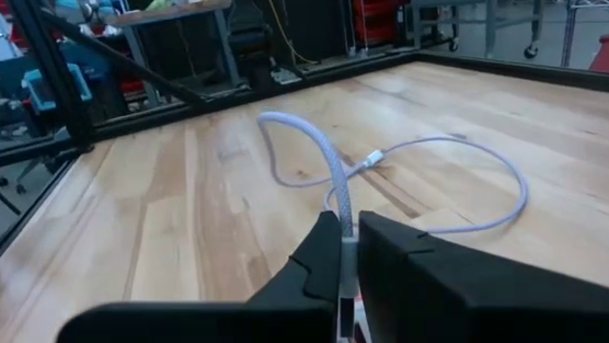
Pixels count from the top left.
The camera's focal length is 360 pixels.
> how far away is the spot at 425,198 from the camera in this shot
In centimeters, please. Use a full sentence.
The distance between the lens and the spot at 425,198 is 30.0 centimeters.
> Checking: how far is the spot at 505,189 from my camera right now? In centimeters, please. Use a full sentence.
From the lens, the spot at 505,189 is about 29.3 centimeters away.
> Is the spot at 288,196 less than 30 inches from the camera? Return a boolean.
True
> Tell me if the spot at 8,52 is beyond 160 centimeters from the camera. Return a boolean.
True
